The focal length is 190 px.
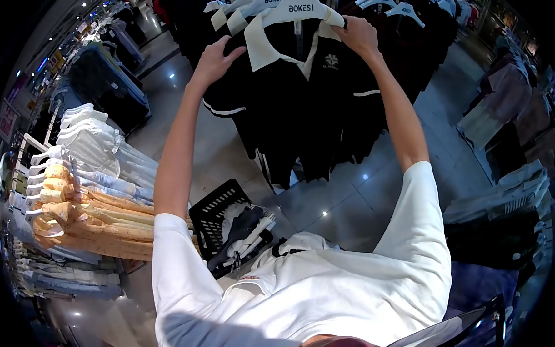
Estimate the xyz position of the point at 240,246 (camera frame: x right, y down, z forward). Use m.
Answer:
(-0.148, 0.294, 0.720)

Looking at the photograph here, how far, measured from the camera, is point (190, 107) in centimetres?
28.4

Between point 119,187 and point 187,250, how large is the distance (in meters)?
0.901

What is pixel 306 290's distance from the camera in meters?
0.252

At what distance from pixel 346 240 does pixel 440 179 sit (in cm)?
124.6

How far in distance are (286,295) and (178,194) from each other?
22.6cm

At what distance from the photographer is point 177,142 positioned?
0.897ft

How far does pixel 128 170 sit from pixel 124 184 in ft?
0.870

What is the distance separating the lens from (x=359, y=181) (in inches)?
58.89

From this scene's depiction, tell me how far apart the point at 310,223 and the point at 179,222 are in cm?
132.7

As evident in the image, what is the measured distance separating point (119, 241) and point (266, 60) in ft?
3.293

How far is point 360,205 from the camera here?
1448 mm

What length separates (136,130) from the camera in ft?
6.591

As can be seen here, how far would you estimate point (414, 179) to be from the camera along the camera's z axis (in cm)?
25.2

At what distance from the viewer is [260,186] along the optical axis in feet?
5.309

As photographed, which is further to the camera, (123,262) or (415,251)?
(123,262)

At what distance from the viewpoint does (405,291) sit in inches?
6.59

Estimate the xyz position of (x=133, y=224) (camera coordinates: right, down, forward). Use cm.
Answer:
(-74.7, 27.7, 77.1)

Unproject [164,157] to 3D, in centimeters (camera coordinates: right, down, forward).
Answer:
(-18.3, -2.4, 27.1)
